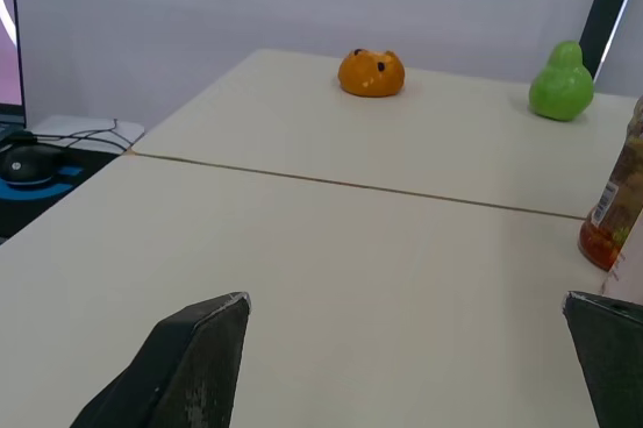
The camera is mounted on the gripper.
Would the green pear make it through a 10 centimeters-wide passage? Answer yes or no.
yes
